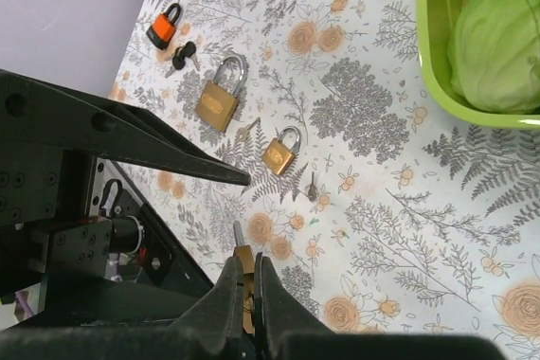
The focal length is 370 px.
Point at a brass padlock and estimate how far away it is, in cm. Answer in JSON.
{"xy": [215, 107], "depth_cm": 51.7}
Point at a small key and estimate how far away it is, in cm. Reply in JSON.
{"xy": [243, 132], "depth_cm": 50.2}
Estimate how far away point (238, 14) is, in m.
0.51
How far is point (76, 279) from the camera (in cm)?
20.4
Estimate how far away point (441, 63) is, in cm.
28.6
